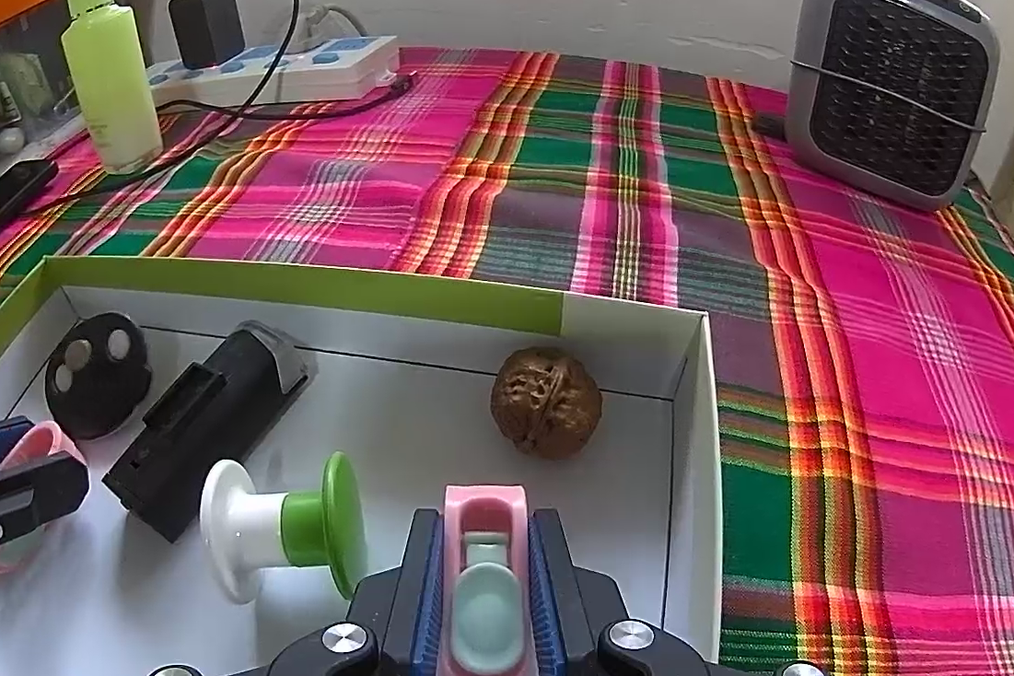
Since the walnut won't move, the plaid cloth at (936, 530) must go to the left in the image to meet it.
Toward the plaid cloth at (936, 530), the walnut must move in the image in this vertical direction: down.
